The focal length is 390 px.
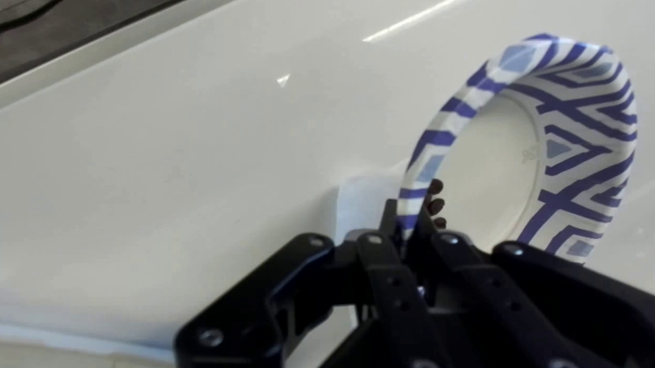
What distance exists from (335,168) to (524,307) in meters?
0.21

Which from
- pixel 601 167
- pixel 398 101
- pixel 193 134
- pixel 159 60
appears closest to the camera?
pixel 601 167

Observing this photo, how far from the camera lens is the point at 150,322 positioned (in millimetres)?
296

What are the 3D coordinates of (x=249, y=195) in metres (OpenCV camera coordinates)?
(-0.056, 0.008, 0.279)

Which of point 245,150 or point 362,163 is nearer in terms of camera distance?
point 245,150

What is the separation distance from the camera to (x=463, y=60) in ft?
0.93

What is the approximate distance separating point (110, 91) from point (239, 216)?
4.54 inches

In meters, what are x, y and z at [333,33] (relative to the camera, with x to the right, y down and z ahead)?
(0.004, -0.099, 0.254)

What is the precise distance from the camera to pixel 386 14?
0.845 ft

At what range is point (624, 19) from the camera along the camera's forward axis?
30.5 cm

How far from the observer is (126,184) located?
0.837 feet

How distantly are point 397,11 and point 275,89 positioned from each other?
0.317ft

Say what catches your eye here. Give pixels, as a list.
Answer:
- bowl (497, 162)

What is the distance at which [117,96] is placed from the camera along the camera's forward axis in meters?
0.24

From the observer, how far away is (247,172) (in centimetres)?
27.3

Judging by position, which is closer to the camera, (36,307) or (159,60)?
(159,60)

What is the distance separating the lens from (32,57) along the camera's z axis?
936 millimetres

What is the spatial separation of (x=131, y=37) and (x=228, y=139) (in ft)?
0.27
